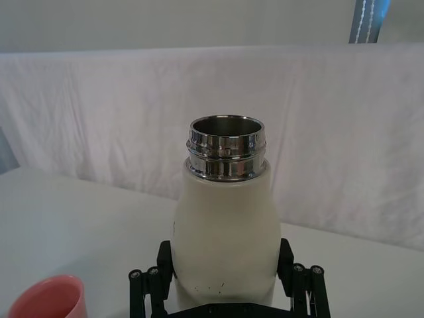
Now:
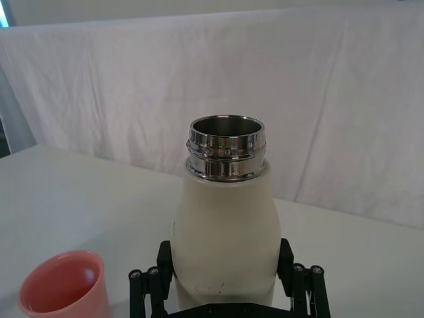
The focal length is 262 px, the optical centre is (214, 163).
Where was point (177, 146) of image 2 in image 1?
[157, 167]
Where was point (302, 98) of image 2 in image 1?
[266, 124]
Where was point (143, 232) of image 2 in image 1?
[123, 252]
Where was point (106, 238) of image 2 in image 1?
[88, 259]
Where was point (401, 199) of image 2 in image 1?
[357, 212]
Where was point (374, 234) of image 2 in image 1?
[331, 246]
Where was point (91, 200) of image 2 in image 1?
[74, 222]
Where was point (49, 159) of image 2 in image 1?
[31, 181]
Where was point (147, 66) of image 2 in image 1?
[126, 94]
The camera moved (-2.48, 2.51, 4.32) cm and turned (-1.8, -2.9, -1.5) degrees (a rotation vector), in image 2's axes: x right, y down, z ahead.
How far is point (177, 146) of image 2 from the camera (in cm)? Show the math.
Match in image 1: (157, 167)
Lens distortion: small
With the camera's turn undone = (157, 167) rotated by (1.8, 2.9, 1.5) degrees = (171, 157)
Parallax in y = 157 - 146 = 11 px
Pixels from centre = 157 - 163 = -6 px
Depth = (focal length × move down - pixels from centre × move ahead) / parallax = (262 × 2.51 - (-6) × 4.32) / 11 = (657.62 - (-25.92)) / 11 = 683.54 / 11 = 62.1 cm
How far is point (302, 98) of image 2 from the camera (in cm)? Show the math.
Match in image 1: (266, 124)
Lens distortion: small
With the camera's turn undone = (266, 124) rotated by (1.8, 2.9, 1.5) degrees = (281, 117)
Parallax in x = 281 - 302 = -21 px
Pixels from centre = 281 - 214 = 67 px
Depth = (focal length × move right - pixels from centre × move ahead) / parallax = (262 × (-2.48) - 67 × 4.32) / (-21) = (-649.76 - 289.44) / (-21) = -939.2 / (-21) = 44.7 cm
